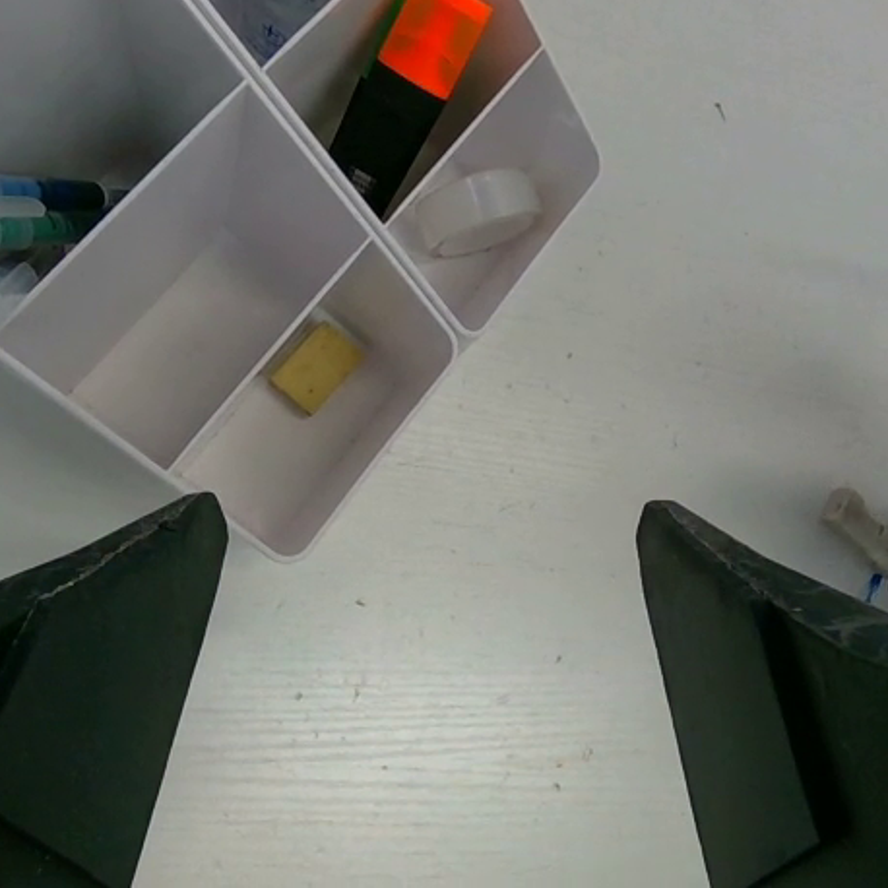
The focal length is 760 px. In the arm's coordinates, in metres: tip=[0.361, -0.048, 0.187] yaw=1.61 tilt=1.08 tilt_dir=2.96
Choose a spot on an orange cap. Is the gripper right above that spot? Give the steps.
Orange cap: pixel (441, 24)
Spot straight below the gripper: (326, 526)
Error right in the image ≈ 0.027 m
Error up in the image ≈ 0.161 m
Image right, in the arm's axes = (cos(yaw), sin(yaw)) = (cos(1.61), sin(1.61)) = (-0.039, 0.999)
Image up, in the arm's axes = (-sin(yaw), cos(yaw)) = (-0.999, -0.039)
Move = error right × image right + error up × image up = 0.027 × (-0.039, 0.999) + 0.161 × (-0.999, -0.039) = (-0.162, 0.021) m
Goal = tip + move = (0.361, -0.048) + (-0.162, 0.021) = (0.199, -0.027) m
Distance to move = √((-0.162)² + 0.021²) = 0.163 m
Lined up (within 0.02 m)? 0.163 ≥ 0.02, so no
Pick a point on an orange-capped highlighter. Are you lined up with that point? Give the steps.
Orange-capped highlighter: pixel (398, 103)
Spot straight below the gripper: (326, 526)
Error right in the image ≈ 0.019 m
Error up in the image ≈ 0.141 m
Image right, in the arm's axes = (cos(yaw), sin(yaw)) = (cos(1.61), sin(1.61)) = (-0.039, 0.999)
Image up, in the arm's axes = (-sin(yaw), cos(yaw)) = (-0.999, -0.039)
Move = error right × image right + error up × image up = 0.019 × (-0.039, 0.999) + 0.141 × (-0.999, -0.039) = (-0.142, 0.013) m
Goal = tip + move = (0.361, -0.048) + (-0.142, 0.013) = (0.219, -0.035) m
Distance to move = √((-0.142)² + 0.013²) = 0.143 m
Lined up (within 0.02 m)? 0.143 ≥ 0.02, so no
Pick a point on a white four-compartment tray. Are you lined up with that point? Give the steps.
White four-compartment tray: pixel (95, 68)
Spot straight below the gripper: (326, 526)
Error right in the image ≈ -0.074 m
Error up in the image ≈ 0.132 m
Image right, in the arm's axes = (cos(yaw), sin(yaw)) = (cos(1.61), sin(1.61)) = (-0.039, 0.999)
Image up, in the arm's axes = (-sin(yaw), cos(yaw)) = (-0.999, -0.039)
Move = error right × image right + error up × image up = -0.074 × (-0.039, 0.999) + 0.132 × (-0.999, -0.039) = (-0.129, -0.079) m
Goal = tip + move = (0.361, -0.048) + (-0.129, -0.079) = (0.232, -0.127) m
Distance to move = √((-0.129)² + (-0.079)²) = 0.151 m
Lined up (within 0.02 m)? 0.151 ≥ 0.02, so no
